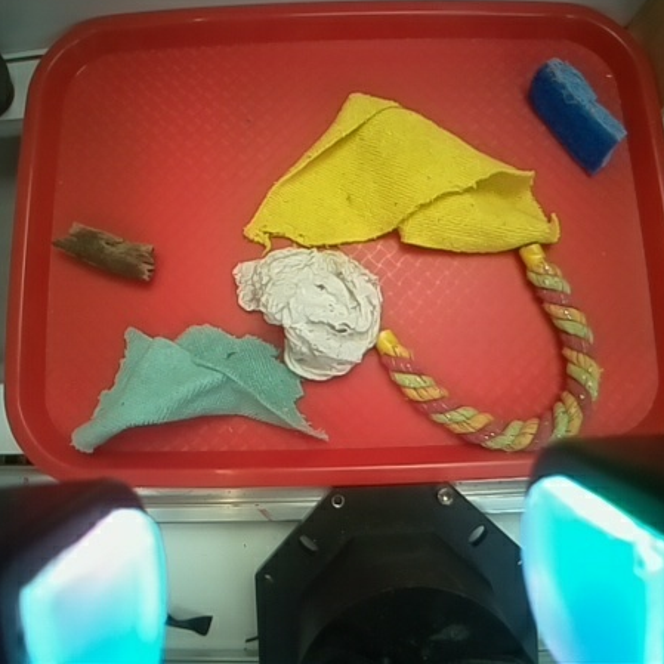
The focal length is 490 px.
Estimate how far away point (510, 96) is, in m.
0.303
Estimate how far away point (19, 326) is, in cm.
27.8
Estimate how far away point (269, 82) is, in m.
0.306
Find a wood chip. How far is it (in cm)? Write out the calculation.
Position in the image: (108, 253)
Edge pixels: (100, 269), (110, 234)
Apparent size = sqrt((110 - 100)^2 + (269 - 234)^2) = 36 px
Actual size ≈ 2.2 cm
Depth = focal length * actual size / apparent size = 490 * 2.2 / 36 = 29.9 cm
